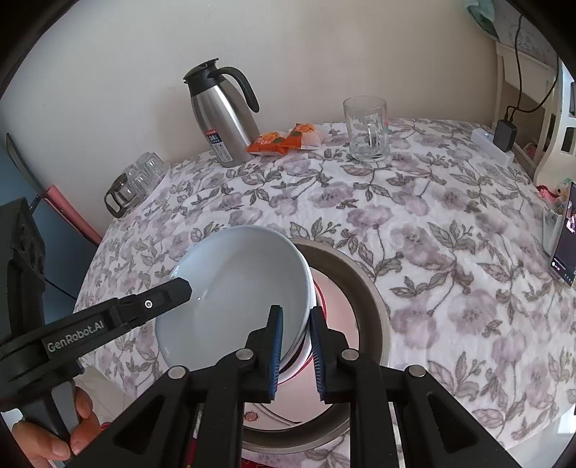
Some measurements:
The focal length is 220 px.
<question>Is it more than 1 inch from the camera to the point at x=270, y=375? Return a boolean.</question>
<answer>true</answer>
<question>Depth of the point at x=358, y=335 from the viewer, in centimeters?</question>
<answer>Estimated at 18.1 centimeters.</answer>
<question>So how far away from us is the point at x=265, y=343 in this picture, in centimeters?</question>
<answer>Close to 8.7 centimeters.</answer>
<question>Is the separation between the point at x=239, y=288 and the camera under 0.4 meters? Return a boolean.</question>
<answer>true</answer>
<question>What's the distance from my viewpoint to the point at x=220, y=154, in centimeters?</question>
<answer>It's about 48.5 centimeters away.</answer>
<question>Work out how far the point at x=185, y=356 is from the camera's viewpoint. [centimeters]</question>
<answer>That's 13.0 centimeters.</answer>
